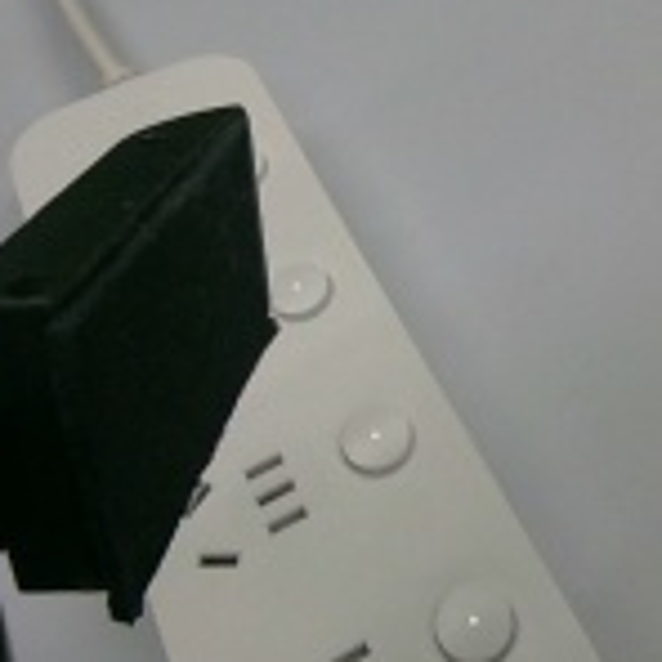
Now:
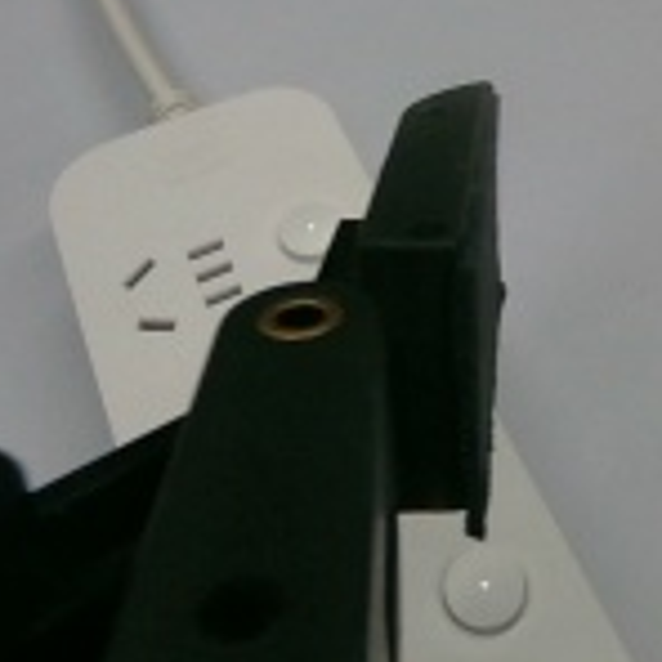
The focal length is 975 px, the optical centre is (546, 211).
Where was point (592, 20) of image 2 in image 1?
out of view
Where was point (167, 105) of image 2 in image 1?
[114, 78]
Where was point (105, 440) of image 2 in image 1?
hidden
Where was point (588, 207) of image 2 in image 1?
[494, 151]
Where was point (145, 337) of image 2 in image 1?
hidden
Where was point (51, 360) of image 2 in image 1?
hidden
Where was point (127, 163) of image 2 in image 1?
[76, 123]
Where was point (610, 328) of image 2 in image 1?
[511, 249]
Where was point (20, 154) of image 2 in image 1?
out of view
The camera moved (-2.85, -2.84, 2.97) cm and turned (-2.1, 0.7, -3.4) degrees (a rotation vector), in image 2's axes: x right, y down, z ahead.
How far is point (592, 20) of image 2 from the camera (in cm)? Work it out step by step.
Match in image 1: out of view, so can't triangulate
Estimated depth ~ 30.3 cm
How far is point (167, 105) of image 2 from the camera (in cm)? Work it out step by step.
Match in image 1: (114, 78)
Lens distortion: small
Corrected for the turn = (114, 78) rotated by (2.1, -0.7, 3.4) degrees = (107, 14)
Parallax in y = 14 - 105 = -91 px
Pixels from centre = 14 - 211 = -197 px
Depth = (focal length * move down - pixels from centre * move ahead) / parallax = (975 * (-2.84) - (-197) * 2.97) / (-91) = (-2769 - (-585.09)) / (-91) = -2183.91 / (-91) = 24.0 cm
